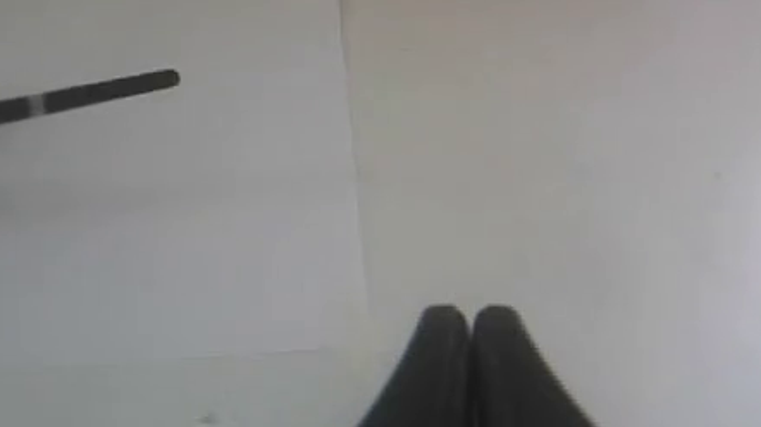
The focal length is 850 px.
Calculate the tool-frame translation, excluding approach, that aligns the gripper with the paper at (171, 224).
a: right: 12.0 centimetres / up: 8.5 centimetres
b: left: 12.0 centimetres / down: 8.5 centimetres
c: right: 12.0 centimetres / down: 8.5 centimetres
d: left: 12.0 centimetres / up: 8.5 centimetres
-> b: left: 12.0 centimetres / down: 8.5 centimetres
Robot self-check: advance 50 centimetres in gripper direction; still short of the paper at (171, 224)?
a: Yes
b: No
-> b: No
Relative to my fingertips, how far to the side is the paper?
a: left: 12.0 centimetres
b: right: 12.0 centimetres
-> a: left: 12.0 centimetres
